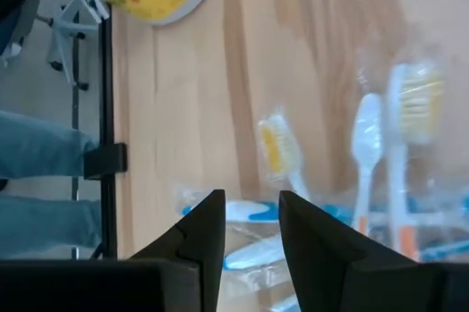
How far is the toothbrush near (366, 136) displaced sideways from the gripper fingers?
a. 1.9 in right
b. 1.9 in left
a

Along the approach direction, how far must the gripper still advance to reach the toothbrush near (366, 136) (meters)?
0.021 m.

